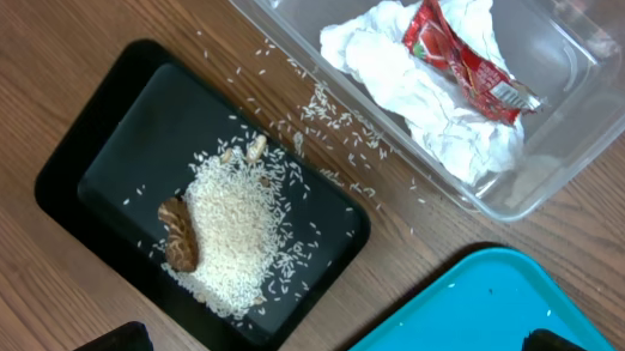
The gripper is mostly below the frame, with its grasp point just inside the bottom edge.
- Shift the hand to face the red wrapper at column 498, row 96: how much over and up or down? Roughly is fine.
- right: 0.12 m, up: 0.02 m
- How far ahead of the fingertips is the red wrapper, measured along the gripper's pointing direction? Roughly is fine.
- 0.24 m
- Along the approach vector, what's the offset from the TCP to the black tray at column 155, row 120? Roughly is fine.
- 0.30 m
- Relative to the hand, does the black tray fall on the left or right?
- left
